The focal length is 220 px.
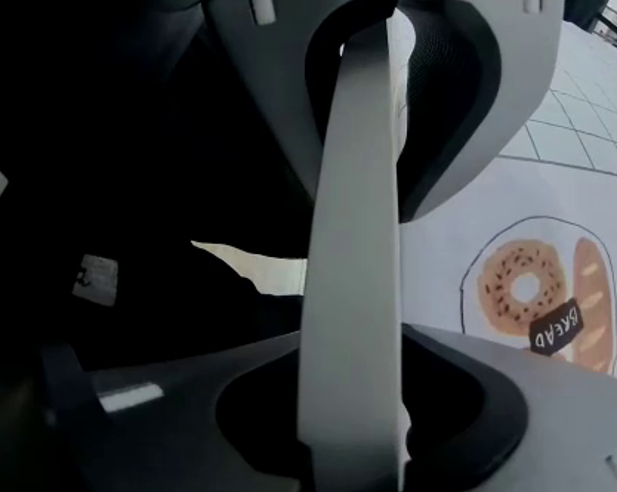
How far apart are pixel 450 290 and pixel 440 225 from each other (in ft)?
0.13

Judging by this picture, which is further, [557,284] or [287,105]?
[557,284]

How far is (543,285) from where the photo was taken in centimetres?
8.5

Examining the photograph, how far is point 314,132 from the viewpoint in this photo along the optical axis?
0.07 meters

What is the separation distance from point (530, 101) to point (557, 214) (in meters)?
0.12

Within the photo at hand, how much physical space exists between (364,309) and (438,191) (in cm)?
6.1

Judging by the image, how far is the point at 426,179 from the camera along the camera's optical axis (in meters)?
0.07

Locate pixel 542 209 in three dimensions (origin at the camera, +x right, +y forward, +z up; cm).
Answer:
(15.3, 9.5, 2.0)

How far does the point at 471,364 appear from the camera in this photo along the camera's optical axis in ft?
0.18

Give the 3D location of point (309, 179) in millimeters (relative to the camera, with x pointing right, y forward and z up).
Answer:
(0, 84, 25)

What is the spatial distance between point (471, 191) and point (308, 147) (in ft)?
0.37

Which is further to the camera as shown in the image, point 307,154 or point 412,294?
point 412,294

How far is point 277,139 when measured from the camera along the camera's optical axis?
72 millimetres

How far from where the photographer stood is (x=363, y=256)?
4.9 centimetres

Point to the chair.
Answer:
(123, 198)

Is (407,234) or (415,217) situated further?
(407,234)

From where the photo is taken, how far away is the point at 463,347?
0.212 ft

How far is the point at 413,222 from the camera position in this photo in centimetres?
12.2
